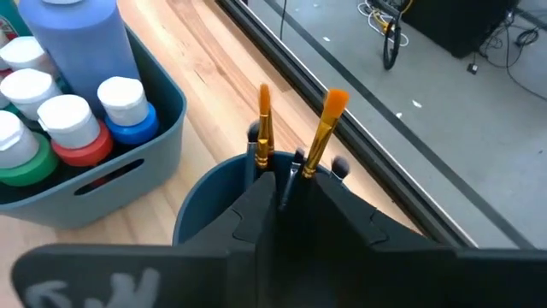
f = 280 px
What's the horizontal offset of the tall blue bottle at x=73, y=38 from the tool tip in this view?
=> Should be 12.4 cm to the left.
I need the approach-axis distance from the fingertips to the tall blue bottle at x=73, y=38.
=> Around 7.3 cm forward.
